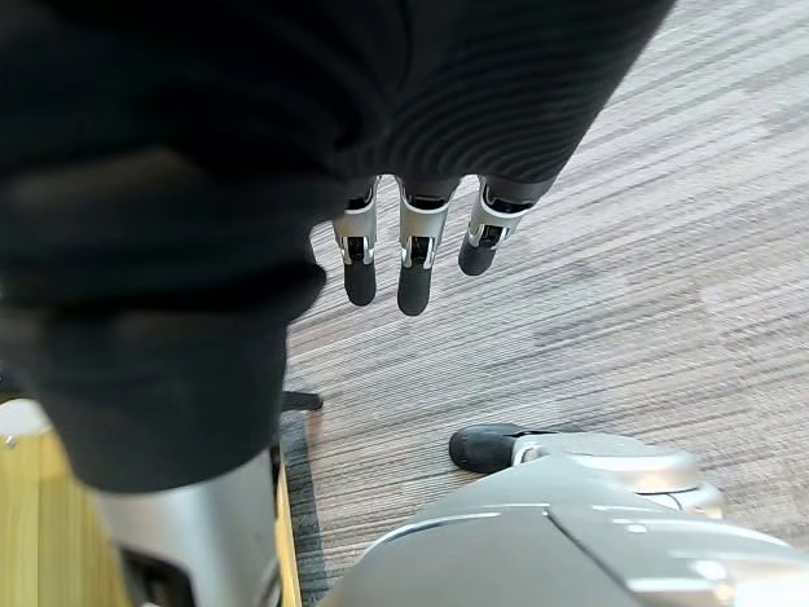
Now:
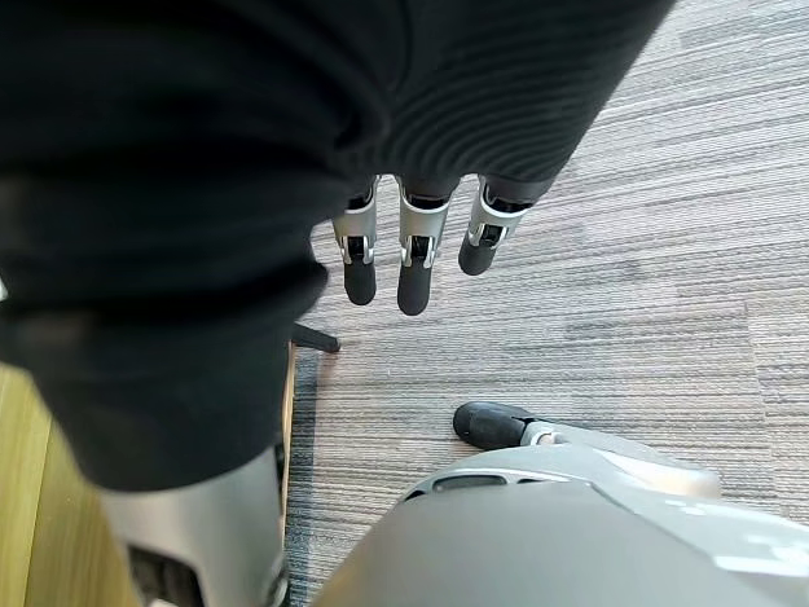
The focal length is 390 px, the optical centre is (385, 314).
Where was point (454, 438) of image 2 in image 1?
[454, 468]
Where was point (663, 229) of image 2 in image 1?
[600, 226]
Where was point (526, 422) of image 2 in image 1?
[517, 438]
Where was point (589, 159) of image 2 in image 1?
hidden
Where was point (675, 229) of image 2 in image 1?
[611, 224]
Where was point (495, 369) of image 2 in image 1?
[477, 390]
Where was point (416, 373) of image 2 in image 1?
[403, 411]
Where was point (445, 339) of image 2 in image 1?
[424, 371]
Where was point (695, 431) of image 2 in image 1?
[680, 409]
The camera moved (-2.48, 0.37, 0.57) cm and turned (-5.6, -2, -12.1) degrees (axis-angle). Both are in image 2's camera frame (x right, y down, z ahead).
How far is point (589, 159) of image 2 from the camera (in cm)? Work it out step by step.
Same point in image 1: hidden, so can't triangulate
Depth by eye ~ 57.5 cm
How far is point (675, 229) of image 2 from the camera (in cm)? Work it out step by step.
Same point in image 1: (611, 224)
Lens distortion: small
Corrected for the turn = (611, 224) rotated by (5.6, 2, 12.1) degrees = (653, 234)
Disparity in x = 653 - 675 = -22 px
Pixels from centre = 653 - 385 = 268 px
Depth = (focal length * move right - pixels from centre * move ahead) / disparity = (390 * (-2.48) - 268 * 0.57) / (-22) = (-967.2 - 152.76) / (-22) = -1119.96 / (-22) = 50.9 cm
